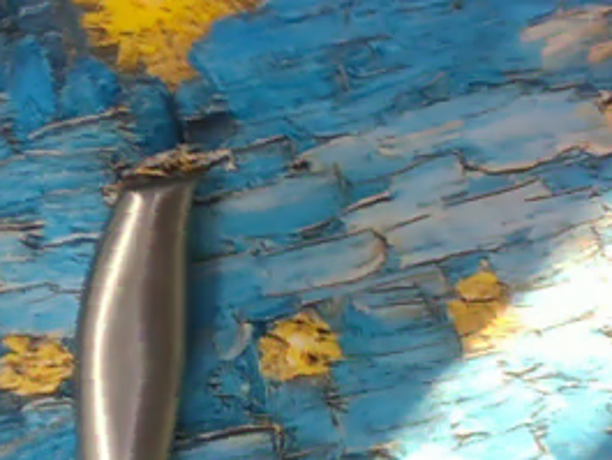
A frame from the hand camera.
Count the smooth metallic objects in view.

Just one

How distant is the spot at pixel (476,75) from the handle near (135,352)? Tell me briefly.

The distance of the handle near (135,352) from the spot at pixel (476,75) is about 12.8 cm.

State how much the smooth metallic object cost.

Can't tell from the photo

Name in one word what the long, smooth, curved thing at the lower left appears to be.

Handle

